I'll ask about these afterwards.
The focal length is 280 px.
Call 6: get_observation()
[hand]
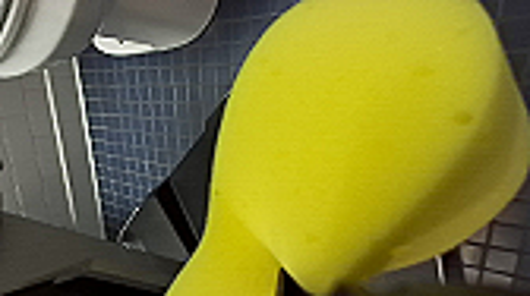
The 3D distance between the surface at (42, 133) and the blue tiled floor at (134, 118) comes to 34.7 centimetres.
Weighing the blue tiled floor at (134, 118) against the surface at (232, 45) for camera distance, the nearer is the surface at (232, 45).
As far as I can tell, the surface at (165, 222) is 55.6 centimetres from the camera.
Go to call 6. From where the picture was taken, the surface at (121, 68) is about 93.8 centimetres away.
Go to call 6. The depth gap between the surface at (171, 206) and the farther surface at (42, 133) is 41.8 centimetres.
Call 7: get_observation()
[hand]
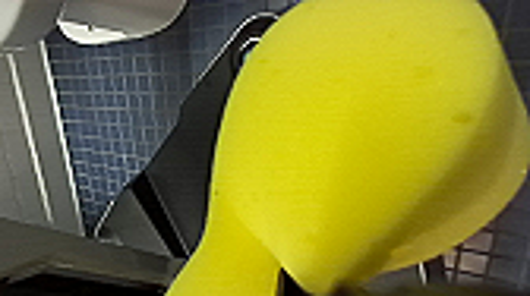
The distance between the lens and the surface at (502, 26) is 44.9 centimetres.
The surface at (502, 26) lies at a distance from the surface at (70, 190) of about 140.6 centimetres.
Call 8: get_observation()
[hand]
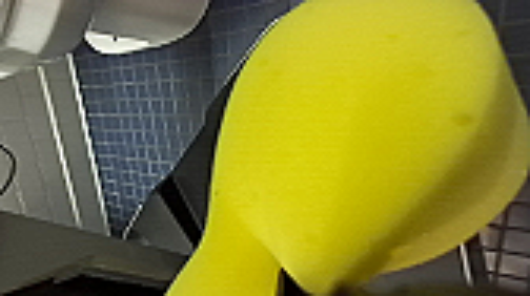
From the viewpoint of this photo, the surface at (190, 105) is 81.5 centimetres away.
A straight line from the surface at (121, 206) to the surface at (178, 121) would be 53.1 centimetres long.
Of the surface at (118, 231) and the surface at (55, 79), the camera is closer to the surface at (55, 79).
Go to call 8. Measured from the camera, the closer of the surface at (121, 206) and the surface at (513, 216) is the surface at (513, 216).
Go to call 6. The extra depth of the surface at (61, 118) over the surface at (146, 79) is 14.4 centimetres.
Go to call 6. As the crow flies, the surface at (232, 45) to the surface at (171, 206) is 43.0 centimetres.
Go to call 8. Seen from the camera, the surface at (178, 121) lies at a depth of 85.6 centimetres.
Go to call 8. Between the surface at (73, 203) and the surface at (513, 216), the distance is 134.1 centimetres.
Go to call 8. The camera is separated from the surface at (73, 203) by 108.7 centimetres.
